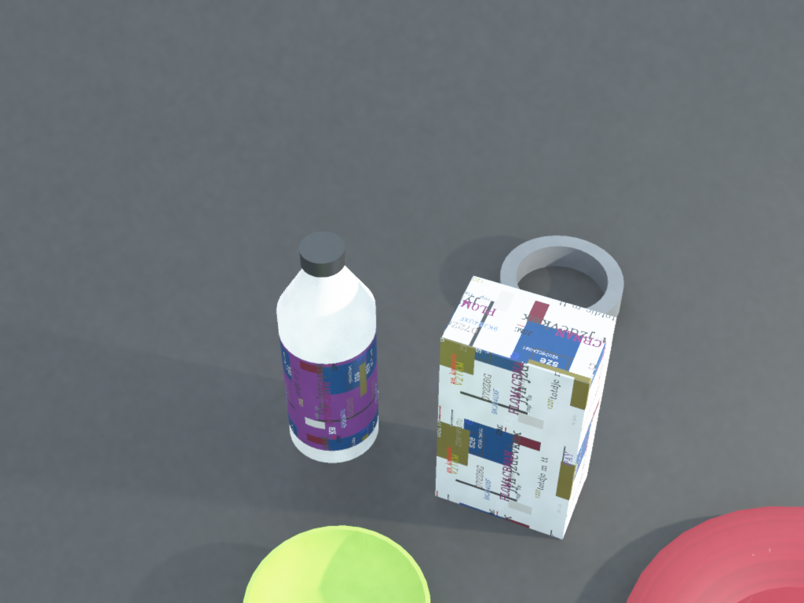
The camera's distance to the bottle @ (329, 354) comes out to 822 millimeters.
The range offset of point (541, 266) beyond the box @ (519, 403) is 272 millimeters.
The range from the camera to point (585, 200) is 1111 millimeters.
